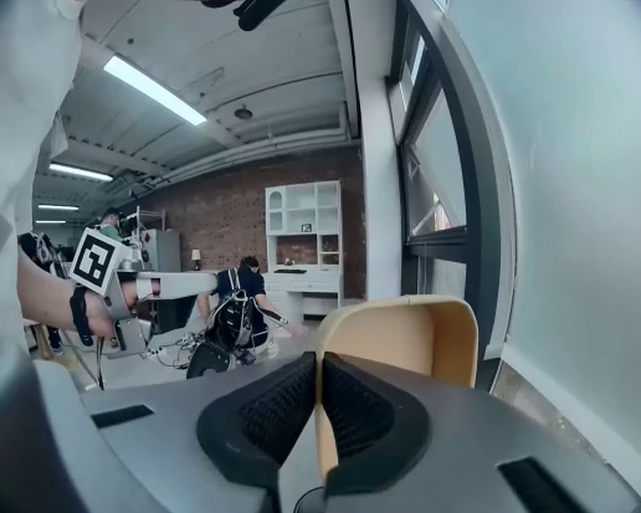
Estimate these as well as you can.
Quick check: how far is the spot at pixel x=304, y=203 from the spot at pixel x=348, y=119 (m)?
1.24 m
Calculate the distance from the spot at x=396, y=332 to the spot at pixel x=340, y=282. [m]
1.94 m
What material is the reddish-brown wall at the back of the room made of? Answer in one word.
Brick
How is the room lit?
It is lit by long white ceiling lights, with daylight also coming through the window.
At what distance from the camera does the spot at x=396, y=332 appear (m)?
0.13 m
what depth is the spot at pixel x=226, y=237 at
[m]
2.84 m
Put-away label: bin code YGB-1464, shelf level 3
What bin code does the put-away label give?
YGB-1464
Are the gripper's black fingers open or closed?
Closed, or nearly so, on the tan object's edge
